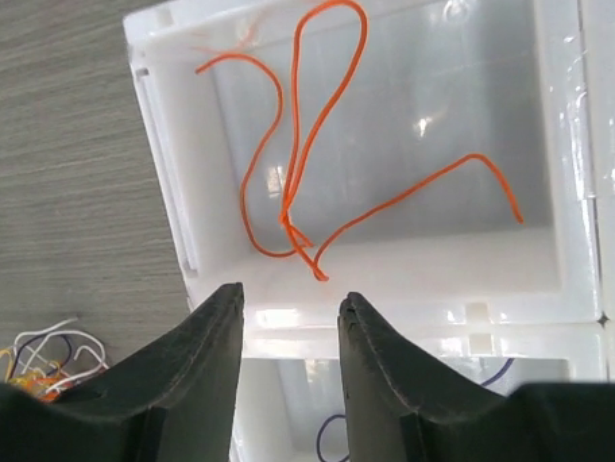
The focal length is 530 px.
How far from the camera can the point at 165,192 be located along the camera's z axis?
0.252 meters

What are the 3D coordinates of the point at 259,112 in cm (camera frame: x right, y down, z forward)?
(-2.3, -5.7, 25.7)

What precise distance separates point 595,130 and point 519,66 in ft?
0.265

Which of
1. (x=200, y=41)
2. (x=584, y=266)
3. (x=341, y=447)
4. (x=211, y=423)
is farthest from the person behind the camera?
(x=341, y=447)

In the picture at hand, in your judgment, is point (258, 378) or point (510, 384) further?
point (258, 378)

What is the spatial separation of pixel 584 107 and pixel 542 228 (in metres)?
0.092

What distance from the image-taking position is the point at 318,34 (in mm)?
236

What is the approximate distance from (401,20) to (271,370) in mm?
185

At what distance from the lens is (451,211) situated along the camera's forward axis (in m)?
0.236

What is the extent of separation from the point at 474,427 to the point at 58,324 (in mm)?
361

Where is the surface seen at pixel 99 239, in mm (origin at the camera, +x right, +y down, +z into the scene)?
(-128, 5, 320)

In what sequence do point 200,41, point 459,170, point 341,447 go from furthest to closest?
1. point 341,447
2. point 459,170
3. point 200,41

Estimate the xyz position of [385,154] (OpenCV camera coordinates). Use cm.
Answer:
(3.5, -3.5, 24.1)

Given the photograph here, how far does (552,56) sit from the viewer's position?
140 millimetres

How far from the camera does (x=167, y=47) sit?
20.7 centimetres

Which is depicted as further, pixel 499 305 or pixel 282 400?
pixel 282 400

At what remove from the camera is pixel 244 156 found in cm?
26.6

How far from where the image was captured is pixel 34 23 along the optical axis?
0.295 meters

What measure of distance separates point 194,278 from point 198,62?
0.100 meters

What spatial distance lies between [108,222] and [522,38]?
0.787 ft

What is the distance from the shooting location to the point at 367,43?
0.231 meters

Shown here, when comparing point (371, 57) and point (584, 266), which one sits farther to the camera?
point (371, 57)

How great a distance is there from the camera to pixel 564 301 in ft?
0.509
